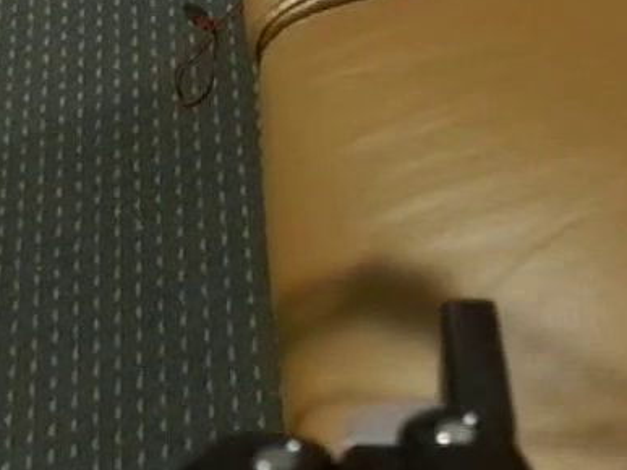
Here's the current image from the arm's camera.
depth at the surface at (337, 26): 738 mm
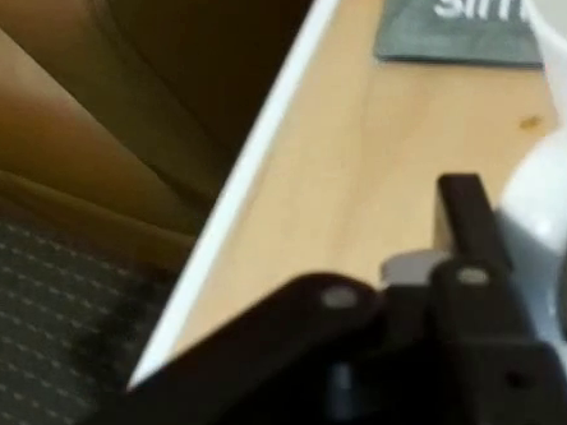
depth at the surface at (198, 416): 99 mm
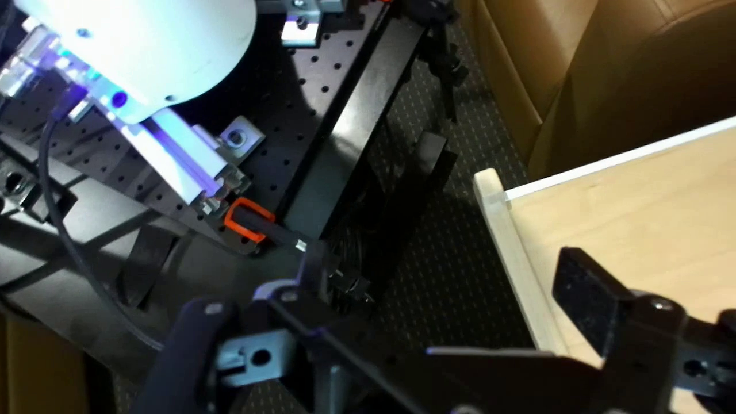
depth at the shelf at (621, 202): 343 mm
